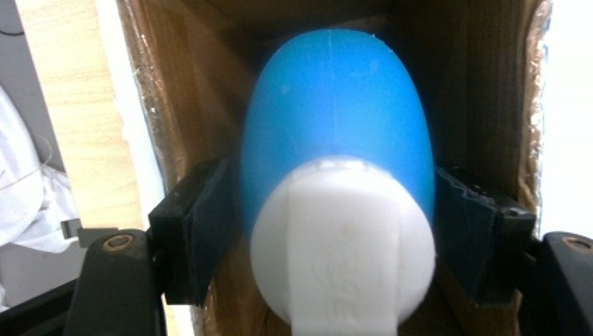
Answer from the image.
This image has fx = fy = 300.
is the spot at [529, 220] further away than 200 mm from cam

No.

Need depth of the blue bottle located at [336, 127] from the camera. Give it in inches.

2.7

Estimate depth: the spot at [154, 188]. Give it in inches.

10.7

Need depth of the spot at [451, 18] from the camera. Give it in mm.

104

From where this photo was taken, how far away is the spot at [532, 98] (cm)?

7.1

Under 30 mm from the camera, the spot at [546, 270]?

No.

